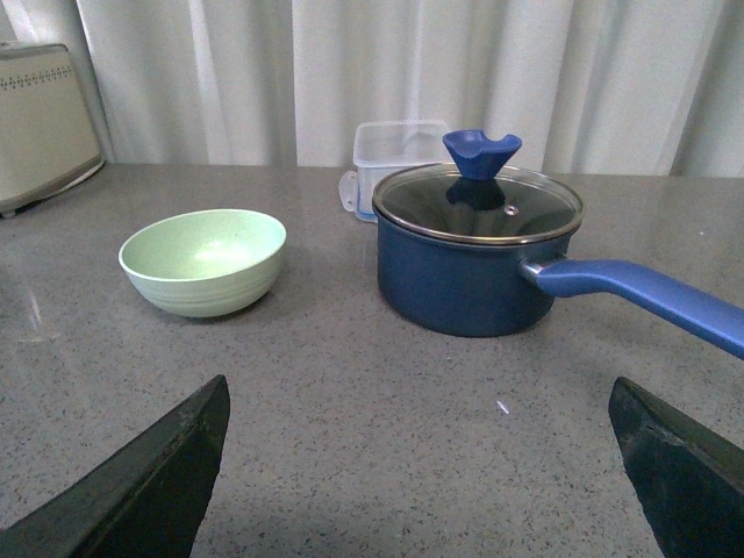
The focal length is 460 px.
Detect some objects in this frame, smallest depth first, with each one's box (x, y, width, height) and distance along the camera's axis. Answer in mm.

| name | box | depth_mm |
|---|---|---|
| blue pot with lid | [372, 130, 372, 228] | 314 |
| light green bowl | [119, 209, 167, 108] | 444 |
| beige toaster | [0, 43, 103, 173] | 621 |
| white curtain | [0, 0, 744, 177] | 686 |
| clear plastic container | [339, 120, 111, 102] | 729 |

